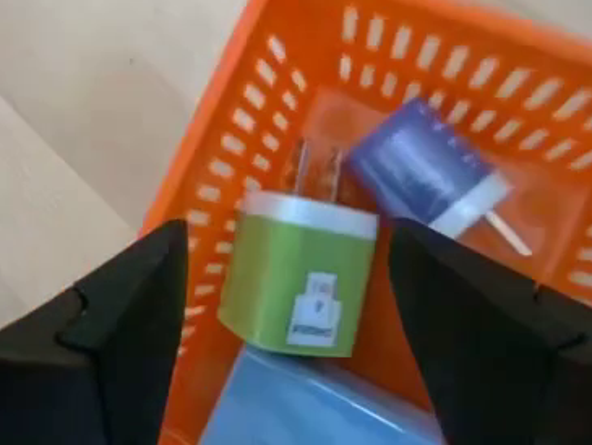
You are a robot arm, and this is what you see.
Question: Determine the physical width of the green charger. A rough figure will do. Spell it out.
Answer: thirty-four millimetres

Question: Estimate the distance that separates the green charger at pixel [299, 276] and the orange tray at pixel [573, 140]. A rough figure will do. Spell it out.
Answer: eighty-two millimetres

